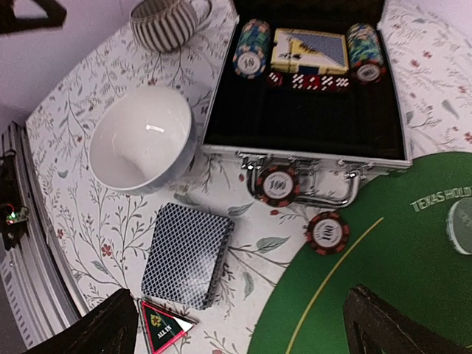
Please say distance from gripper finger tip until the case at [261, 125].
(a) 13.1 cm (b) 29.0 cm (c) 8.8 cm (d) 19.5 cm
d

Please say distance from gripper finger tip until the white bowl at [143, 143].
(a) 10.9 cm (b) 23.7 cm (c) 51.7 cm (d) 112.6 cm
b

